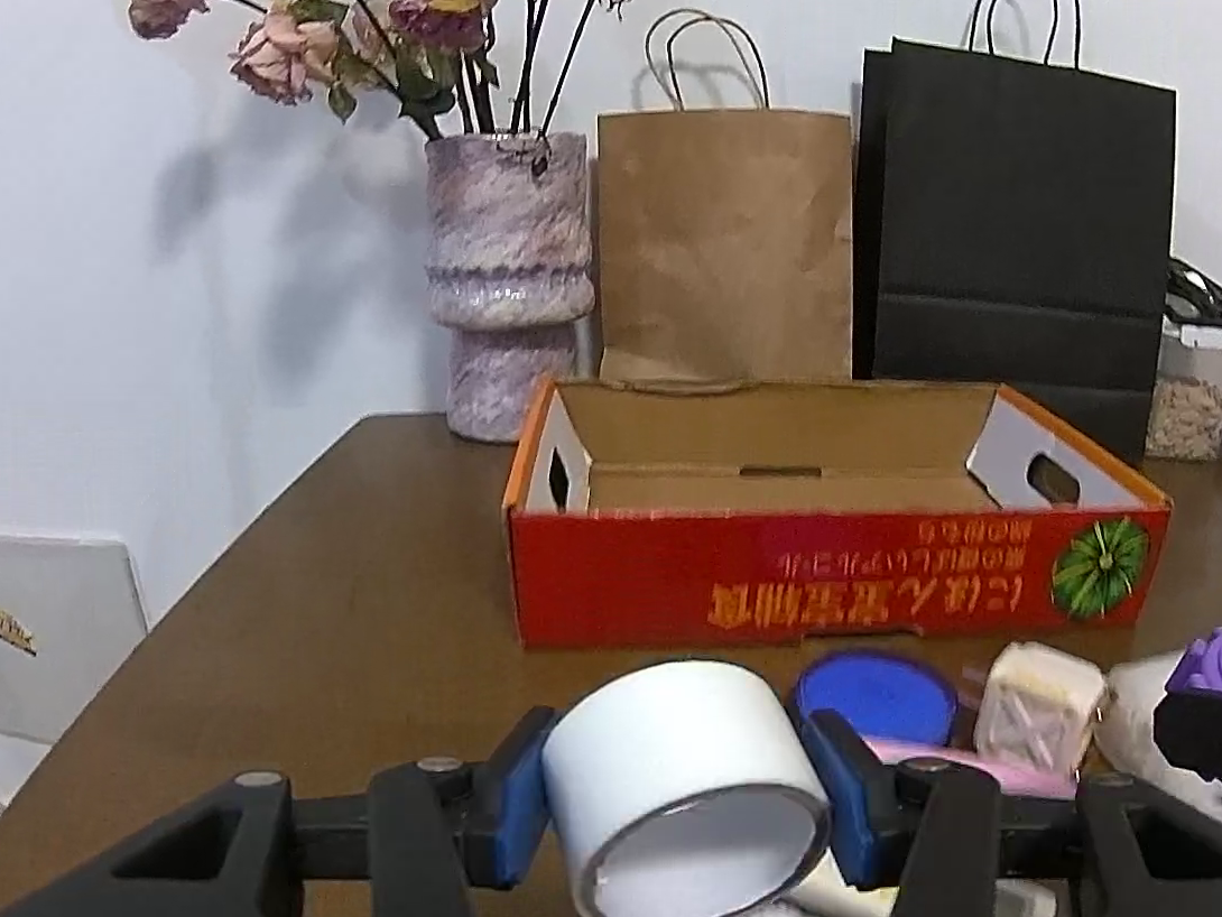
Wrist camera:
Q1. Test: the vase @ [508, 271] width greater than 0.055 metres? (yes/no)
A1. yes

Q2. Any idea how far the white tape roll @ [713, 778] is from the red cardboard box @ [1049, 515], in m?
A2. 0.308 metres

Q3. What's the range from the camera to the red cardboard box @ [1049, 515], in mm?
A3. 369 millimetres

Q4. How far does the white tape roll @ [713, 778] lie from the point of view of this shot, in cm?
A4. 11.2 centimetres

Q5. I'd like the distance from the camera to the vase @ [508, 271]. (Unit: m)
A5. 0.578 metres

